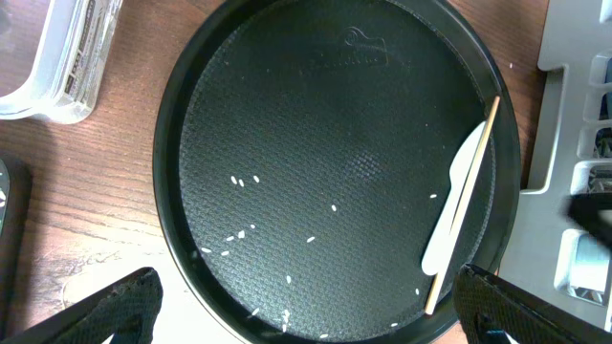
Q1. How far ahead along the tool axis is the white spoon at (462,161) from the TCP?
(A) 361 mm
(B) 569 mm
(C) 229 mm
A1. C

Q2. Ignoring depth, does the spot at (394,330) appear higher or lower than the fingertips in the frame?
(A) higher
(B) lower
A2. B

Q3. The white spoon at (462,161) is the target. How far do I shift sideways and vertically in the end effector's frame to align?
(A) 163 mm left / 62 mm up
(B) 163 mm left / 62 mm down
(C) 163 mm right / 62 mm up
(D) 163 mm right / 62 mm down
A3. D

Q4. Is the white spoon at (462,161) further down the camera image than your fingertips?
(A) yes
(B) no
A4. B

